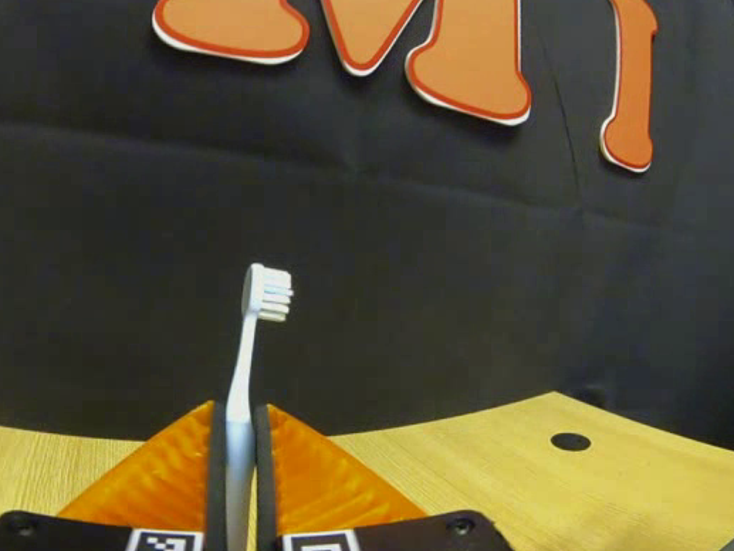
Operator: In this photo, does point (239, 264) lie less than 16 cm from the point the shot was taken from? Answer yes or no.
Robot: No
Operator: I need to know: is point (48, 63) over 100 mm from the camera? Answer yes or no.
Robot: Yes
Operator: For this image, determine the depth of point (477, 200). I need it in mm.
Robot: Its depth is about 458 mm.
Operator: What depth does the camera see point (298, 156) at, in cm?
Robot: It's 35 cm away.
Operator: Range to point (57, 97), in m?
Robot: It's about 0.24 m away.
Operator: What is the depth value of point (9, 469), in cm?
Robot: Estimated at 27 cm.
